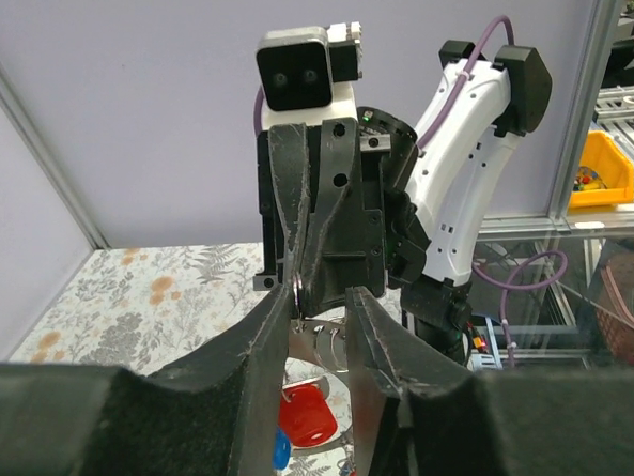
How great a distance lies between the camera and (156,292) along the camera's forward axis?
0.832 meters

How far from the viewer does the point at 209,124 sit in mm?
798

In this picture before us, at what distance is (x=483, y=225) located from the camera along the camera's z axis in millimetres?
829

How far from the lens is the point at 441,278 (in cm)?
51.9

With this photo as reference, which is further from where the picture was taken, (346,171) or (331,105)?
(331,105)

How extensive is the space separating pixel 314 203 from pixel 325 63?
88mm

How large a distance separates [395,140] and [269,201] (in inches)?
5.00

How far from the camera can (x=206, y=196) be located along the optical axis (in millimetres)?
905

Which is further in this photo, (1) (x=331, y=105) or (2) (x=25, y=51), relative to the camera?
(2) (x=25, y=51)

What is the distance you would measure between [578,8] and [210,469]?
775 mm

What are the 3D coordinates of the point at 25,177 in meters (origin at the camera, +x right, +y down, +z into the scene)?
(-0.588, -0.123, 0.842)

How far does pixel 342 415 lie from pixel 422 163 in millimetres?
362

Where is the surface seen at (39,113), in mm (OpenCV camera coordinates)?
(-551, -246, 828)

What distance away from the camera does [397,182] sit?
1.113ft

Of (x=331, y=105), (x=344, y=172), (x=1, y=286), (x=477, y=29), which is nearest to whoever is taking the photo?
(x=344, y=172)

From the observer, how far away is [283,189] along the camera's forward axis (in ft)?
0.698

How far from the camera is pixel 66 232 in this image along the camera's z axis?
3.087ft

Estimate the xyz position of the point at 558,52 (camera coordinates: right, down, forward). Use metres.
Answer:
(0.382, -0.292, 0.645)

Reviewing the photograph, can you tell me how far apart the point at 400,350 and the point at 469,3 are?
687mm

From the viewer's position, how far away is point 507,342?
0.607 m

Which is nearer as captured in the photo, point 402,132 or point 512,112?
point 402,132

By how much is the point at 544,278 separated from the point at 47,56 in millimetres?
968

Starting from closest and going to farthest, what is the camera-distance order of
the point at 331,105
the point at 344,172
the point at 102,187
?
the point at 344,172 < the point at 331,105 < the point at 102,187
